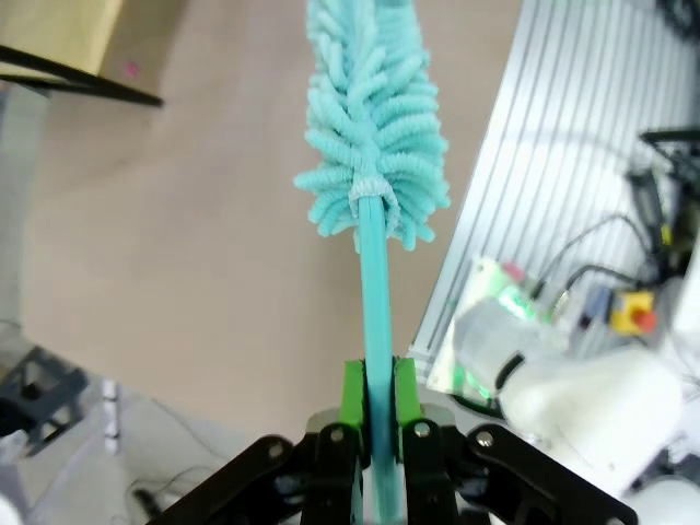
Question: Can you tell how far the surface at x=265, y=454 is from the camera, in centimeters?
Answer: That's 9.4cm.

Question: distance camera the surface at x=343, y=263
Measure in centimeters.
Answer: 48.1cm from the camera.

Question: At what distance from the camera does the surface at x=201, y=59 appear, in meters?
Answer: Around 0.414m.

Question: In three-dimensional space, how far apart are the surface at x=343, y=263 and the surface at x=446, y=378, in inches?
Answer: About 12.8in.

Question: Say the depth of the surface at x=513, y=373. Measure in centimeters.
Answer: I'd estimate 45.7cm.

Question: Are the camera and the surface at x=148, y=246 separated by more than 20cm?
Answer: yes

